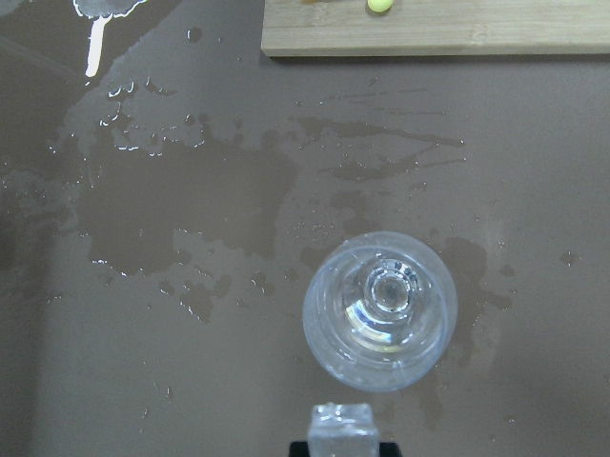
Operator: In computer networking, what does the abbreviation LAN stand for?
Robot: Local area network
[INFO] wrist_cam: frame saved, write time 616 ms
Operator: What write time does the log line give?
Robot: 616 ms
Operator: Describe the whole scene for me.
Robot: A clear, round glass item sits on a dark grey surface, with a gripper showing at the bottom edge. Wet patches and drops are scattered over the surface. Along the top is part of a light wooden board with a small yellow-green round object and a bit of something orange on it.
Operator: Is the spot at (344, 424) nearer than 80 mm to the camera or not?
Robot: No.
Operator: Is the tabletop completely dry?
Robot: No, there are wet patches and drops across it.
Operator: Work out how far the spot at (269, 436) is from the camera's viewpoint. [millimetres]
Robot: 400
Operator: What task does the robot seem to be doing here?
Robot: It seems to be reaching toward the clear glass, perhaps to pick it up.
